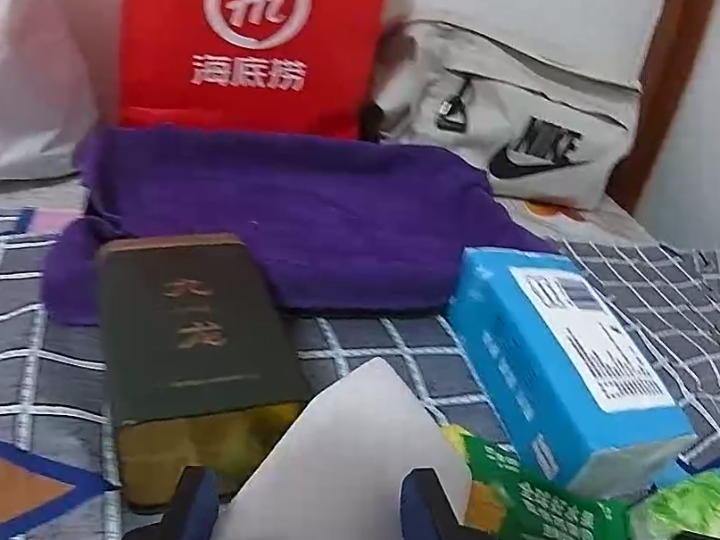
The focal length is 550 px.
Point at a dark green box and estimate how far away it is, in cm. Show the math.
Pixel: (191, 348)
Edges: (105, 379), (296, 351)
Apparent span = √((296 − 105)² + (379 − 351)²) = 193 px
True span ≈ 7.7 cm
Depth = focal length × true span ÷ apparent span = 550 × 7.7 ÷ 193 = 21.9 cm
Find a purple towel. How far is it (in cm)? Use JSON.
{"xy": [317, 215], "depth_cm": 43.2}
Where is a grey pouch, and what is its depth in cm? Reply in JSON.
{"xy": [512, 116], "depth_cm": 49.4}
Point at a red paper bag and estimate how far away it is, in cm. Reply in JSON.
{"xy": [253, 0], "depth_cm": 38.8}
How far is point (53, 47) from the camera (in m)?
0.350
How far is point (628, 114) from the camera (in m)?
0.549
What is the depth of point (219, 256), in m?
0.264
